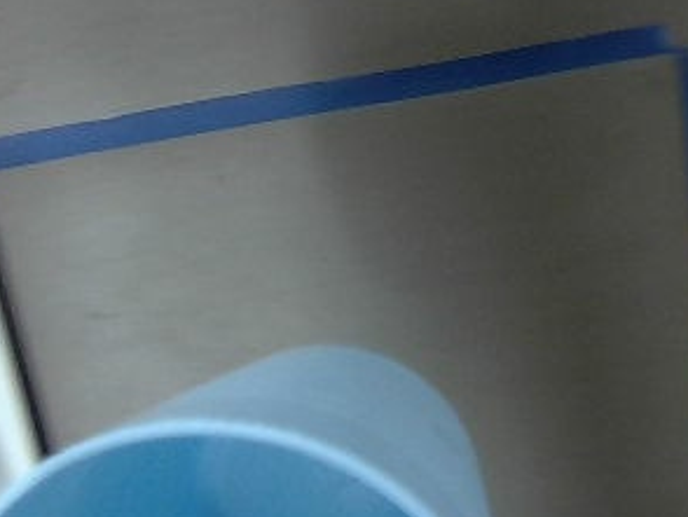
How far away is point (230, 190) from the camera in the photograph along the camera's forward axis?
0.349 m

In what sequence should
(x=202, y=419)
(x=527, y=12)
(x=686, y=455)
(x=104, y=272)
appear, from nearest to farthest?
(x=202, y=419) → (x=527, y=12) → (x=104, y=272) → (x=686, y=455)

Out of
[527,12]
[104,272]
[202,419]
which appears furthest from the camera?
[104,272]

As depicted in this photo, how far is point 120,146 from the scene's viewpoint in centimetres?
34.4

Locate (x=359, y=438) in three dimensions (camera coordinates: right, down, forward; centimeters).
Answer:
(0.2, 2.6, 15.9)

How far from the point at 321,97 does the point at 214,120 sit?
34mm

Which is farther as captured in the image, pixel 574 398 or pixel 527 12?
pixel 574 398

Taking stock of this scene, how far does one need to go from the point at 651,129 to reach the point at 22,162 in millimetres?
200

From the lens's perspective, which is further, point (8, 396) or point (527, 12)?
point (8, 396)

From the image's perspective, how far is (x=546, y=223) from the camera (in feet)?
1.161

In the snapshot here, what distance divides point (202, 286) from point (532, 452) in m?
0.128

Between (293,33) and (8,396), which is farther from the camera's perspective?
(8,396)

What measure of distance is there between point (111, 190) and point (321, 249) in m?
0.069

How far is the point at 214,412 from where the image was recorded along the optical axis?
0.523 ft

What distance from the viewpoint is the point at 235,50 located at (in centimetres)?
33.5

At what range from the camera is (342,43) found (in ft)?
1.100

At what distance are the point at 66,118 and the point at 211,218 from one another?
0.054 meters

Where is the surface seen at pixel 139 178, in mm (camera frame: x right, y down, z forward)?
(-64, -25, 347)

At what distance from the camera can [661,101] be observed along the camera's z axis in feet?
1.123

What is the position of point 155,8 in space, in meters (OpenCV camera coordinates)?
(-0.057, -0.076, 0.331)

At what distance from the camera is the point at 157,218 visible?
1.151ft

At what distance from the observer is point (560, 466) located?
1.247 feet

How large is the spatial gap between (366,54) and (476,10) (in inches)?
1.45
